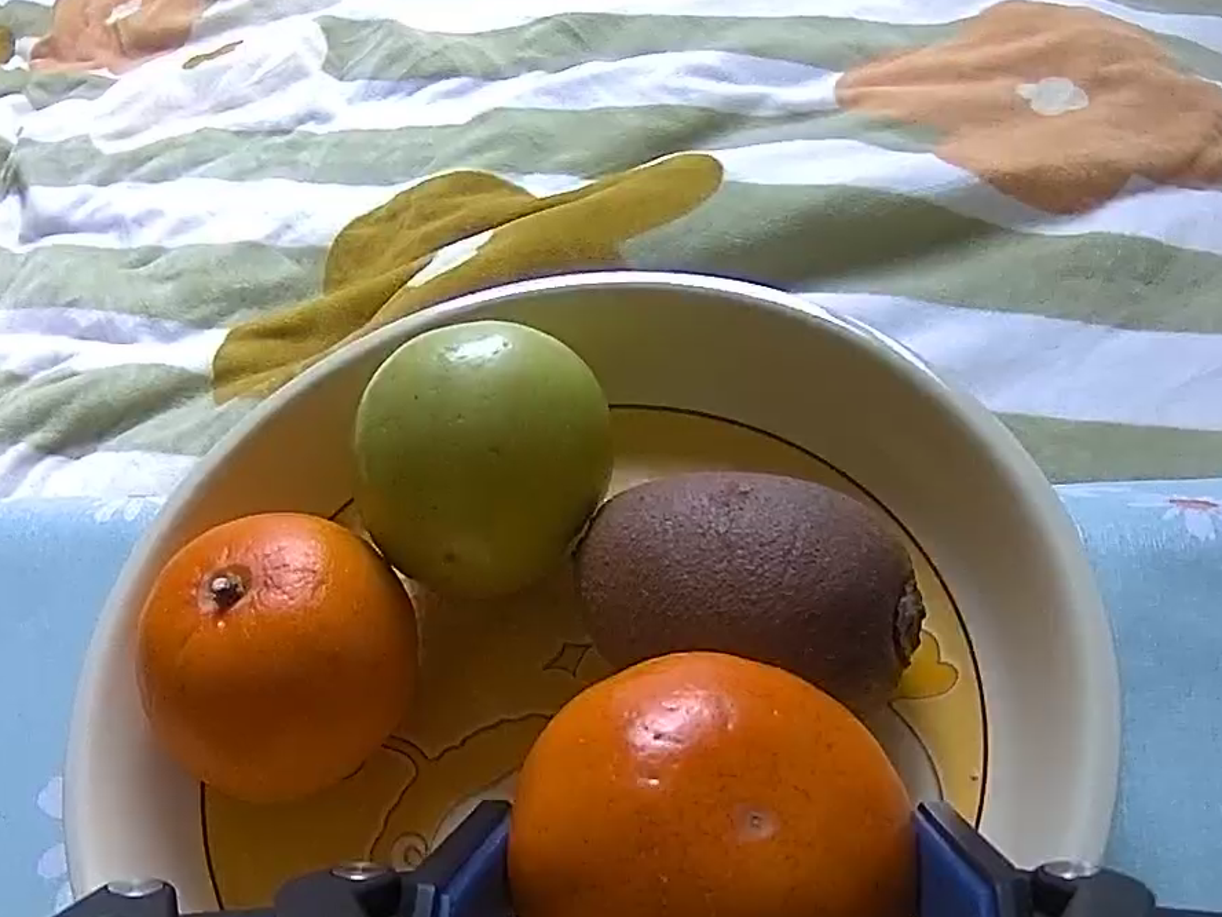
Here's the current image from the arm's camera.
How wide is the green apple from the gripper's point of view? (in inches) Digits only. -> 2.0
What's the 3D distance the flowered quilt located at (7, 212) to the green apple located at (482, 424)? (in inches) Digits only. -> 33.2
